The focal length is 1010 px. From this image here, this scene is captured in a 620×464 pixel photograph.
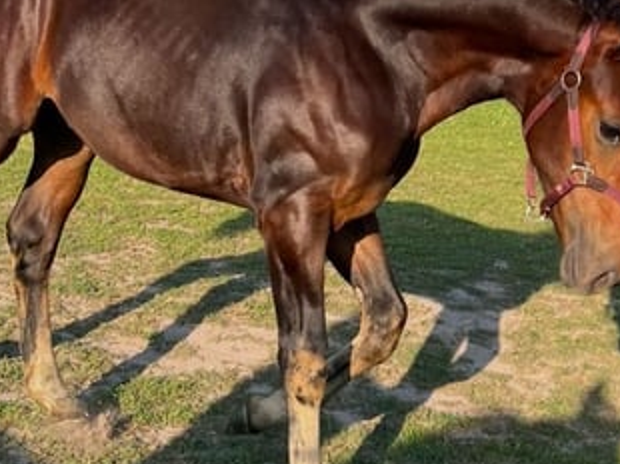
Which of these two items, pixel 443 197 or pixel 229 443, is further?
pixel 443 197

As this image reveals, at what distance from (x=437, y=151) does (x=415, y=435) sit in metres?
6.26

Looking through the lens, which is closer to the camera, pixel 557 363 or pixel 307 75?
pixel 307 75

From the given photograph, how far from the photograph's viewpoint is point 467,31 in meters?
3.25

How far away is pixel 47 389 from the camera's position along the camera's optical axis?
390cm

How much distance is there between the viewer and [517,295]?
5.97 metres

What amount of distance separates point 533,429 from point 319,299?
56.6 inches

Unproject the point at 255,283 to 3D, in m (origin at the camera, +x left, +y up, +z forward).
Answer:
(0.31, -0.29, 5.71)

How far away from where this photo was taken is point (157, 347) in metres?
4.70

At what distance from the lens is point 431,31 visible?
3.28m

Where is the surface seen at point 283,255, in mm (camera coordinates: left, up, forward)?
(90, -75, 3301)

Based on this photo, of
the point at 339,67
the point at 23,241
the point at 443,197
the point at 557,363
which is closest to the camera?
the point at 339,67

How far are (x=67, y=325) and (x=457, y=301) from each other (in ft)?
7.16

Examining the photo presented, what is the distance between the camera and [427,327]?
5.27 meters

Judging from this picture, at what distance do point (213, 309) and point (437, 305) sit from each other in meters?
1.26

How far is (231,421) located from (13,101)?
151 cm

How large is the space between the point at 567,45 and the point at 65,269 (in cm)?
340

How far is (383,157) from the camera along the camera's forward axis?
3274mm

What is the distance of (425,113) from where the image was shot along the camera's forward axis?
3.35m

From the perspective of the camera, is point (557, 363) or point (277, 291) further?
point (557, 363)

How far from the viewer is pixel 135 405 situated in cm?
407

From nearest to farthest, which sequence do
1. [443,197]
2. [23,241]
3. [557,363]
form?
[23,241] → [557,363] → [443,197]

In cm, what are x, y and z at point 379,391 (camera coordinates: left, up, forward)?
(-30, -70, 445)
